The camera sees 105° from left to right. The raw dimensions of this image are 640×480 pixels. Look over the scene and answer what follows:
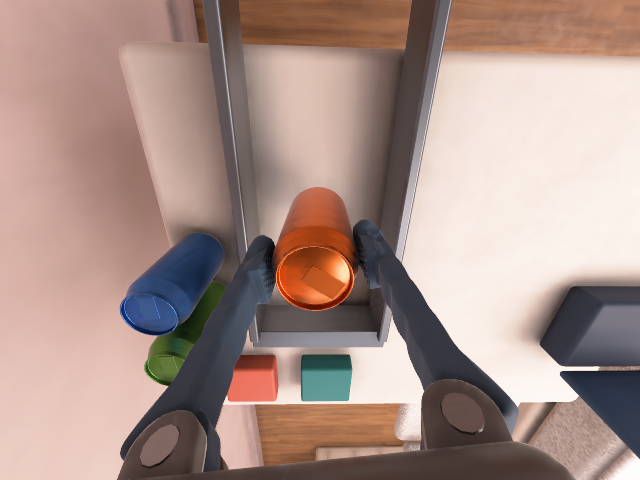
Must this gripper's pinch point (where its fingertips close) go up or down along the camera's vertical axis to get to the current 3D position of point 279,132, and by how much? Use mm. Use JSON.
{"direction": "up", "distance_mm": 119}

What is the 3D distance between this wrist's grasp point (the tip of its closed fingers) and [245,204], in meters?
0.10

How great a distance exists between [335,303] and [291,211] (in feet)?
0.26

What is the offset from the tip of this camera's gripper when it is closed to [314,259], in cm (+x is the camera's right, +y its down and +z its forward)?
(0.0, 0.5, -3.4)

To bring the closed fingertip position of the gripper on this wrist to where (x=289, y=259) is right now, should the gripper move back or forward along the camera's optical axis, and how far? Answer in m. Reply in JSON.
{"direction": "back", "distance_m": 0.034}

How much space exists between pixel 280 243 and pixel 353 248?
4.5cm

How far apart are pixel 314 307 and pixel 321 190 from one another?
0.349 feet

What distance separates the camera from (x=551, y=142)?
268 millimetres

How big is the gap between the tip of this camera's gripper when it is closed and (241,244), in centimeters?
10.3

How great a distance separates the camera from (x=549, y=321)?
383 millimetres

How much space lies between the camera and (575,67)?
239 mm

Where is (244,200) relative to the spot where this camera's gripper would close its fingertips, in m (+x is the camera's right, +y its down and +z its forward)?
(-0.068, -0.044, 0.058)

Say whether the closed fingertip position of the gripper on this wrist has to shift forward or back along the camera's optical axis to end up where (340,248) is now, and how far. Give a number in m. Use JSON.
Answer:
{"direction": "back", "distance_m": 0.034}

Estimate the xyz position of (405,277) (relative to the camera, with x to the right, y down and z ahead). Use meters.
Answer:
(0.040, 0.017, 0.115)

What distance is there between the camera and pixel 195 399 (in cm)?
7.9

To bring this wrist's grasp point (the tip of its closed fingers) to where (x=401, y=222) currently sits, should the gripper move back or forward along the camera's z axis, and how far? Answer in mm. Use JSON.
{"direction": "forward", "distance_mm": 64}

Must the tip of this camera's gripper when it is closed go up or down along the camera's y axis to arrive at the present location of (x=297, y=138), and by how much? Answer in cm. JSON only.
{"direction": "up", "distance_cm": 11.4}

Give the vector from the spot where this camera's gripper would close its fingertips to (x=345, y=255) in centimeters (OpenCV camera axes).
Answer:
(1.8, 0.2, -3.4)

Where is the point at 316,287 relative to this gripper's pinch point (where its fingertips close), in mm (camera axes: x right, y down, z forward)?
(1, 22, -27)

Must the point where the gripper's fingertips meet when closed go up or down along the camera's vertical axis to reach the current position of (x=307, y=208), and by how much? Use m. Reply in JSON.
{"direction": "up", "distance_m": 0.029}
